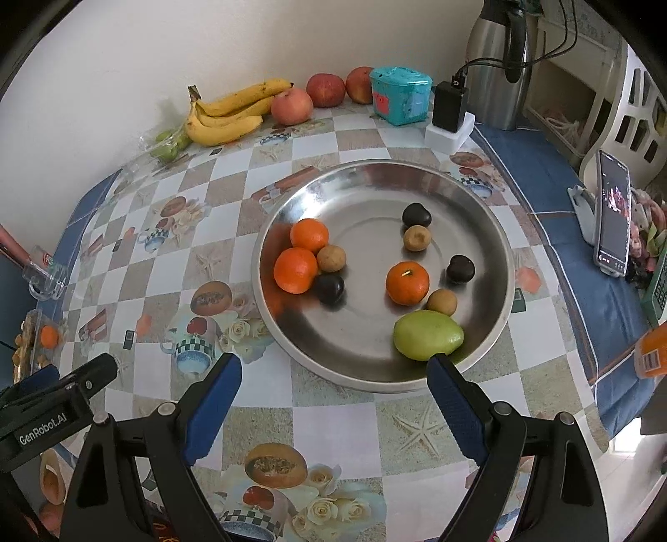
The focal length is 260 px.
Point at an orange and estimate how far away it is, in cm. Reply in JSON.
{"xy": [406, 283], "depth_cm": 19.6}
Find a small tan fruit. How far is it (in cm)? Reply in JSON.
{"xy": [417, 238], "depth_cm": 22.4}
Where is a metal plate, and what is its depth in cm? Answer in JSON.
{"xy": [346, 345], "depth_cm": 21.0}
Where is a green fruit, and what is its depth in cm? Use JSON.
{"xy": [422, 334], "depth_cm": 17.4}
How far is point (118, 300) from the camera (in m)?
0.273
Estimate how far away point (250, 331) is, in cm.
22.8
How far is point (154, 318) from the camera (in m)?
0.250
